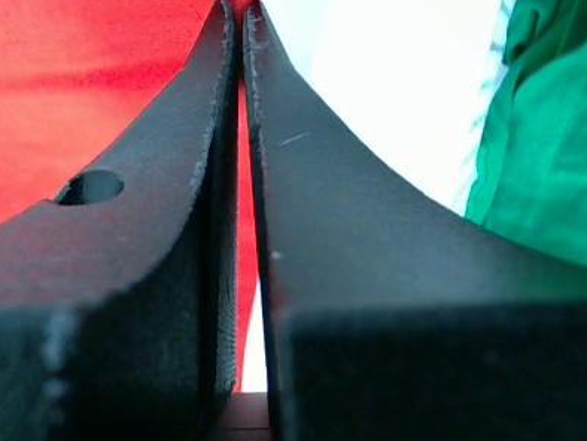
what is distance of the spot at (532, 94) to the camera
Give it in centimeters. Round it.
The camera is 15 centimeters from the spot at (532, 94).
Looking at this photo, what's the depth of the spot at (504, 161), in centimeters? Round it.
I'd estimate 16 centimeters.
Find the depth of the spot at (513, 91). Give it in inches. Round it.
It's about 6 inches away.
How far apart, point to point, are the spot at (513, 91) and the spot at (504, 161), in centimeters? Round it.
Estimated: 2 centimeters.
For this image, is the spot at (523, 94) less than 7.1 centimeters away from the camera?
No
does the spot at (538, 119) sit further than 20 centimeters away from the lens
No
